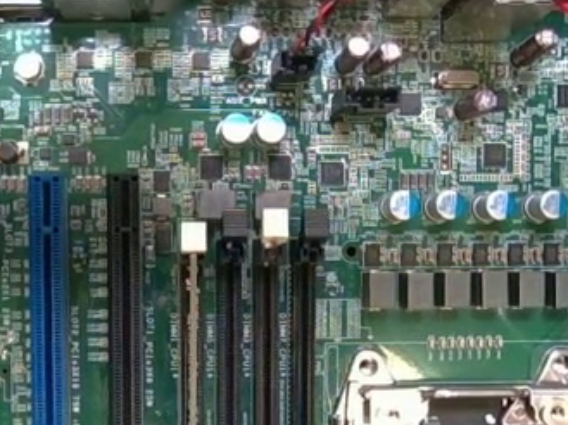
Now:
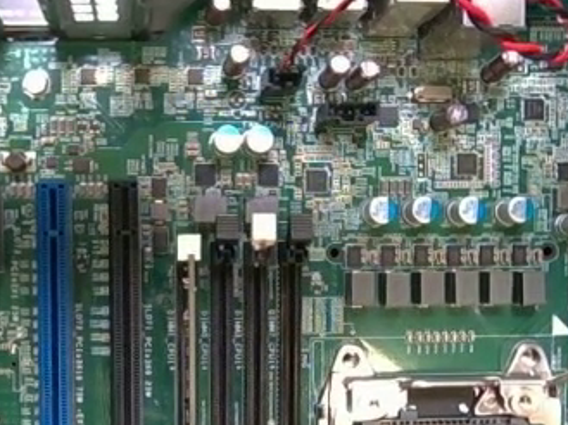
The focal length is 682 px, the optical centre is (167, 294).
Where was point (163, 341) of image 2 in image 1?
[165, 346]
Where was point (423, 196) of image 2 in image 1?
[448, 189]
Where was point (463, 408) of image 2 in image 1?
[490, 420]
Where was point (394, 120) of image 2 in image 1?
[416, 107]
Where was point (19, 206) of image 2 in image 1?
[11, 201]
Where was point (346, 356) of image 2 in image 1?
[363, 363]
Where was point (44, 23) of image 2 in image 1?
[36, 1]
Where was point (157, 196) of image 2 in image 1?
[160, 190]
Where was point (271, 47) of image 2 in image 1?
[283, 29]
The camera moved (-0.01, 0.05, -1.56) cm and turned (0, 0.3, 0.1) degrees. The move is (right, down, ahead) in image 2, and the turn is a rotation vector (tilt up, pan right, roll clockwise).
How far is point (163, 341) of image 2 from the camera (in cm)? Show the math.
Same point in image 1: (165, 346)
Lens distortion: small
Corrected for the turn = (165, 346) rotated by (0, -0.3, -0.1) degrees = (162, 346)
Shift in y = 346 - 341 = 5 px, too small to triangulate
Depth by eye ≈ 20.7 cm
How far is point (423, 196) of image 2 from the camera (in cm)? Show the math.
Same point in image 1: (448, 189)
Lens distortion: small
Corrected for the turn = (448, 189) rotated by (0, -0.3, -0.1) degrees = (444, 189)
Shift in x = 444 - 423 = 21 px
Pixels from centre = 444 - 167 = 277 px
Depth = (focal length * move right - pixels from centre * move ahead) / shift = (682 * (-0.01) - 277 * (-1.56)) / 21 = (-6.82 - (-432.12)) / 21 = 425.3 / 21 = 20.3 cm
